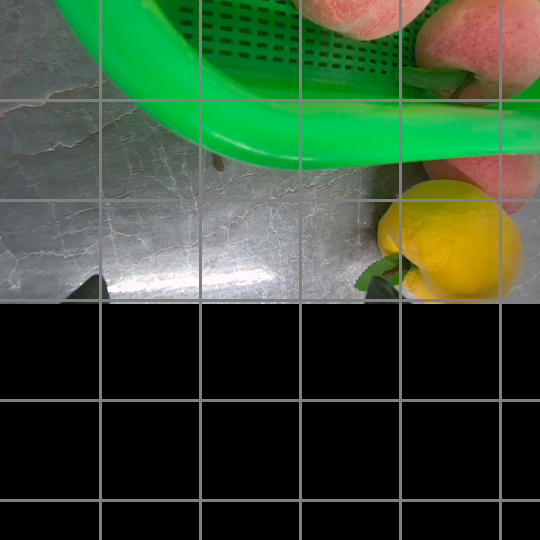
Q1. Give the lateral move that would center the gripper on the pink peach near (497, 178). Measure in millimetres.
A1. 173 millimetres to the right

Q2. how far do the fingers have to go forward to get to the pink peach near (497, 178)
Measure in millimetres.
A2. 85 millimetres

